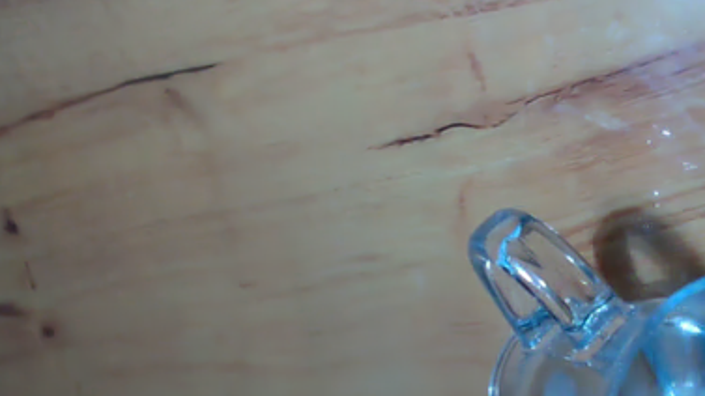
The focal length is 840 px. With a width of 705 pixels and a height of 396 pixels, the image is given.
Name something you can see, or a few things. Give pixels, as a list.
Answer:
- looped handle [535, 275]

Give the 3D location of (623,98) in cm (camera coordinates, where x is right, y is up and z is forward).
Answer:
(12.7, 4.7, 38.8)

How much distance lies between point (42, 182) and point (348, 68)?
0.231 metres

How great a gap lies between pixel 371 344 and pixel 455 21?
184 millimetres

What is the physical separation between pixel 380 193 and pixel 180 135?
129mm

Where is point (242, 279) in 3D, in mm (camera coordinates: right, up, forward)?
(-64, -48, 509)

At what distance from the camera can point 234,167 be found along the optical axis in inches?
19.50

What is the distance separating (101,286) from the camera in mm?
559

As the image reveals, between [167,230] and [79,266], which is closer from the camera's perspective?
[167,230]

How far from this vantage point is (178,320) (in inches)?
21.12

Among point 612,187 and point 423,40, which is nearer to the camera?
point 612,187

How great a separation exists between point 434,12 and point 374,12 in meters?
0.033

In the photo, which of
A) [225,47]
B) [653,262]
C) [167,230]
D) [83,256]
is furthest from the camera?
[83,256]

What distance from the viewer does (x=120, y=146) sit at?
530 mm

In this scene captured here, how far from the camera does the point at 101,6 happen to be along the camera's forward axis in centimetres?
51.6

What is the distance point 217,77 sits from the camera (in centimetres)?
48.9

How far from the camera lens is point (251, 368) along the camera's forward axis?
518 millimetres

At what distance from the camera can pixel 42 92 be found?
0.549 metres
